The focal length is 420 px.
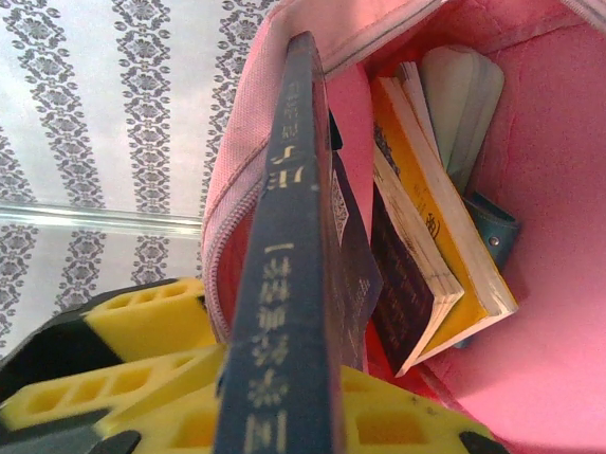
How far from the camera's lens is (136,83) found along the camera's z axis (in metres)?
0.622

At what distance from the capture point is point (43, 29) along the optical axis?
0.539 m

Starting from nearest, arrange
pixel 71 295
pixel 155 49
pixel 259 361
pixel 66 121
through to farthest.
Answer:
pixel 259 361 < pixel 155 49 < pixel 66 121 < pixel 71 295

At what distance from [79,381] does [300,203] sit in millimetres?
89

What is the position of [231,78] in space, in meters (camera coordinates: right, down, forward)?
(-0.108, -0.223, 0.624)

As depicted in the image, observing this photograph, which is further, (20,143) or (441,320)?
(20,143)

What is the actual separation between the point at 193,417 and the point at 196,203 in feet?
2.857

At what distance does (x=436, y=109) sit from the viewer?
0.992ft

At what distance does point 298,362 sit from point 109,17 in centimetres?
60.9

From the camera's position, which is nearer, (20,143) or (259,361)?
(259,361)

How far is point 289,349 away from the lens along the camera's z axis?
0.056m

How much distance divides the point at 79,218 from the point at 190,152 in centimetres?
33.4

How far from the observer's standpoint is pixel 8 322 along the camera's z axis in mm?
779

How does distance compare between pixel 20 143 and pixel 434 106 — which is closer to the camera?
pixel 434 106

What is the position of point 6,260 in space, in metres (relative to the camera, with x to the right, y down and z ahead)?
(-0.601, 0.069, 0.830)

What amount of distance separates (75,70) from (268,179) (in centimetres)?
64.1

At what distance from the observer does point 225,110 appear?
26.82 inches

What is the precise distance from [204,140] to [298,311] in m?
0.720

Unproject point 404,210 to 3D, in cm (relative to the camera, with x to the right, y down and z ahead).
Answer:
(7.3, -1.2, 30.1)

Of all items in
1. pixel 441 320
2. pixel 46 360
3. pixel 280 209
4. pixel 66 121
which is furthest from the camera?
pixel 66 121

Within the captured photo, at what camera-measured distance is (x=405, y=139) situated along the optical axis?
308 mm

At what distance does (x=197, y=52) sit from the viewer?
0.581 meters

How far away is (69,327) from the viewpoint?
16.2 cm
